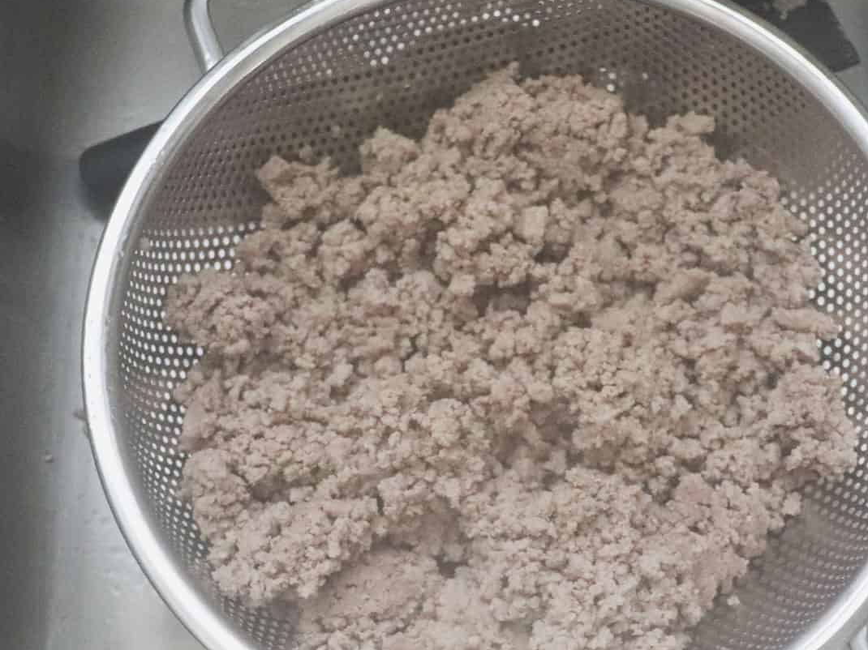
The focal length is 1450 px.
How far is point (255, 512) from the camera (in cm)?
42.3
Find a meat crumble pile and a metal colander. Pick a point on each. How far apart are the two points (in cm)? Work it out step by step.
Meat crumble pile: pixel (507, 397), depth ≈ 42.4 cm
Metal colander: pixel (400, 90), depth ≈ 45.2 cm
Gap in the image plane ≈ 10.1 cm
Depth gap = 45.2 - 42.4 = 2.8 cm
Straight-line distance = sqrt(gap in the image plane^2 + depth gap^2) = sqrt(10.1^2 + 2.8^2) = 10.5 cm
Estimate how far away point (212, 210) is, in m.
0.440
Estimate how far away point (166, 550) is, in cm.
40.0
